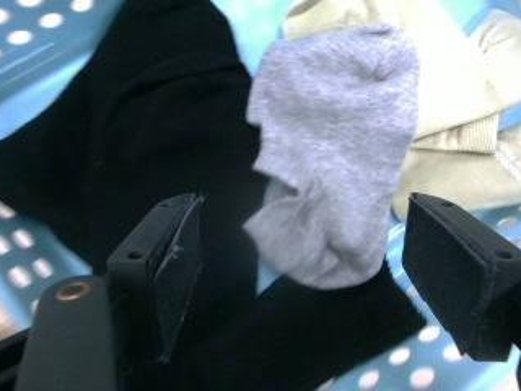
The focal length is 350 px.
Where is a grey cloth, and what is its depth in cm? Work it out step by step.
Pixel: (332, 109)
Edges: (327, 287), (334, 32)
Span in pixels = sqrt((334 - 327)**2 + (287 - 32)**2) = 255 px
True span ~ 11.9 cm
Distance from the camera = focal length * true span / span in pixels = 350 * 11.9 / 255 = 16.3 cm
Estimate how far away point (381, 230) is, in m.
0.17
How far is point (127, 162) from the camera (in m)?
0.16
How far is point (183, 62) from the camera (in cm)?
16.0
